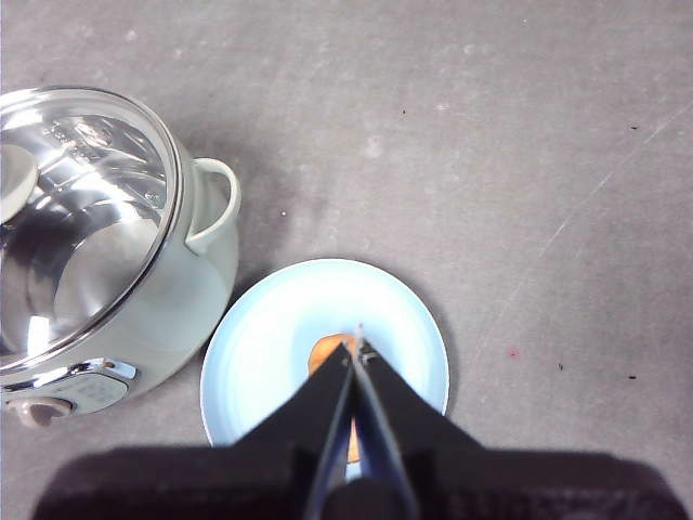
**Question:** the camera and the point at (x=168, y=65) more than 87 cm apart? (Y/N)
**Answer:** N

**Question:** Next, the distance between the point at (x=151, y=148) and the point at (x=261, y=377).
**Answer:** 20.8 cm or so.

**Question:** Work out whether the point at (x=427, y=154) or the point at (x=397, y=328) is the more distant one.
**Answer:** The point at (x=427, y=154) is more distant.

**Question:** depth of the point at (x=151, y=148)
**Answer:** I'd estimate 39.3 cm.

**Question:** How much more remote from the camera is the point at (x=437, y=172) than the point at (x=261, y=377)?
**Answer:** Close to 6.7 cm.

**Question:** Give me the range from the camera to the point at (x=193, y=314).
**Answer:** I'd estimate 37.6 cm.

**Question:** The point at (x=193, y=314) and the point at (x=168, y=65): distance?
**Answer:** That's roughly 36.4 cm.

